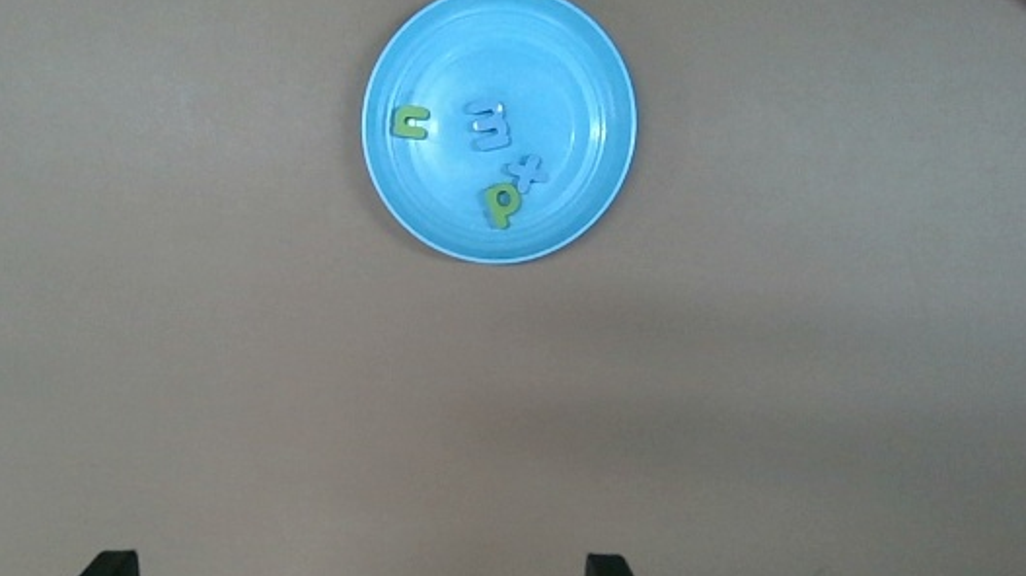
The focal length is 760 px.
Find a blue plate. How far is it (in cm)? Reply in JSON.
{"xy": [501, 104], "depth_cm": 56.5}
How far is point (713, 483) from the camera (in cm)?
61.3
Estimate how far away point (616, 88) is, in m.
0.546
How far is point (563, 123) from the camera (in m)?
0.565
